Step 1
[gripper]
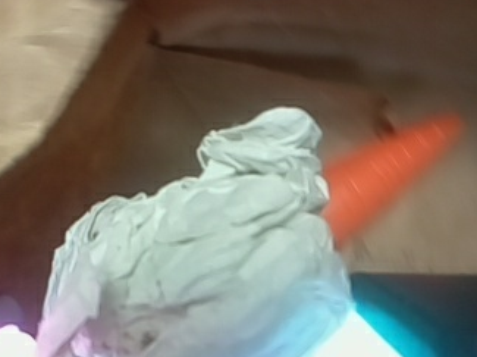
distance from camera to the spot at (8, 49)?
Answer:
7.3 cm
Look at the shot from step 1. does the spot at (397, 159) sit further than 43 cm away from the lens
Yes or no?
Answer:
no
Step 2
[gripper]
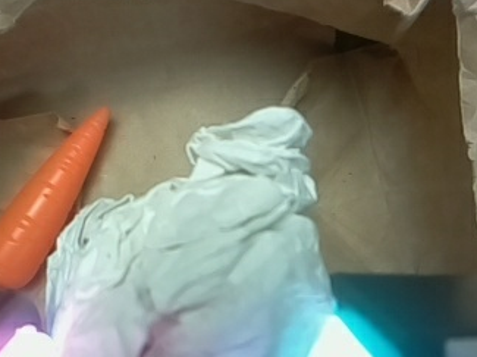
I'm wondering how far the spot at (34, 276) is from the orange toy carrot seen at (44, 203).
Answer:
3.6 cm
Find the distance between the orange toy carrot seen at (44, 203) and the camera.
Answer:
21.4 cm
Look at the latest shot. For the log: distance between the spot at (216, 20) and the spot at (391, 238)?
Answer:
13.6 cm
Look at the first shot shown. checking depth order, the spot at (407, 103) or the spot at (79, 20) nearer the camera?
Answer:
the spot at (79, 20)
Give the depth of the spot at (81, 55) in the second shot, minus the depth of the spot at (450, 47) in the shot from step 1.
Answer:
6.2 cm
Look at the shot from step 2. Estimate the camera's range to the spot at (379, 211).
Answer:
25.0 cm
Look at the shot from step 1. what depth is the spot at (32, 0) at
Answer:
7.3 cm
